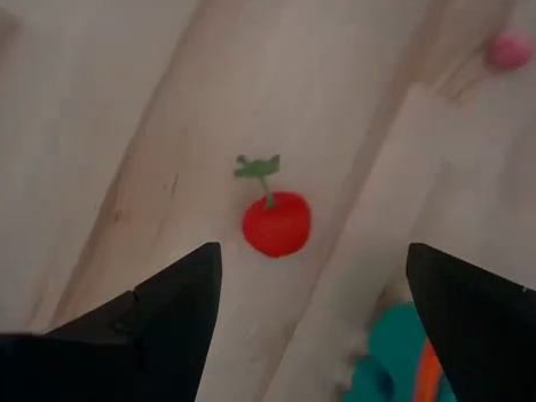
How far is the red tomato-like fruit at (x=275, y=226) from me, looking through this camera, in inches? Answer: around 7.9 inches
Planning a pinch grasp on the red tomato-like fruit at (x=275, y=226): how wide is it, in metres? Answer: around 0.037 metres
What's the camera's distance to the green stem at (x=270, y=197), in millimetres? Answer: around 206 millimetres
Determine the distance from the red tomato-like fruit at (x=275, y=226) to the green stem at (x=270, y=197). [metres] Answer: around 0.017 metres
